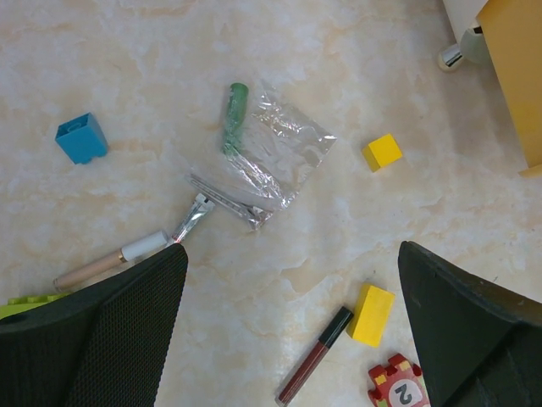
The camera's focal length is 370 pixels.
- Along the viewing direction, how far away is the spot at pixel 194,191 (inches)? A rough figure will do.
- 14in
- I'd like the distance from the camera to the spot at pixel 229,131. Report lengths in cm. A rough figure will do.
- 35cm
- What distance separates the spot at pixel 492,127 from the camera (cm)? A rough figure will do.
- 37cm
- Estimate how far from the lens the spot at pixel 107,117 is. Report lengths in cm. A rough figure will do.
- 36cm
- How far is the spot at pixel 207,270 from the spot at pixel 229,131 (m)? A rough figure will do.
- 0.13m
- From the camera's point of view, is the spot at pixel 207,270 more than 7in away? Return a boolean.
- true
